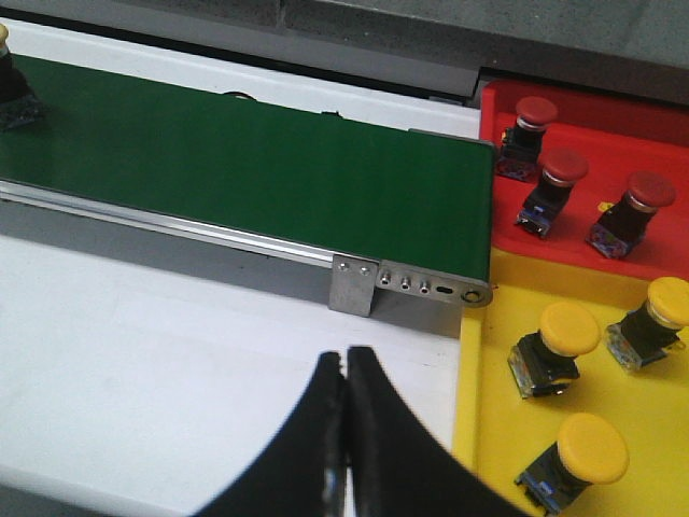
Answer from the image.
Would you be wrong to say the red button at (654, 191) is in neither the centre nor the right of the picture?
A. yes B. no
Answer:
A
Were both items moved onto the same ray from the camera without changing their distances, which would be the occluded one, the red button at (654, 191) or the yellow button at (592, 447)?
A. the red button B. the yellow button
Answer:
A
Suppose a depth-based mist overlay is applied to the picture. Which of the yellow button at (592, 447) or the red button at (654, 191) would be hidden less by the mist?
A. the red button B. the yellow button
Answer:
B
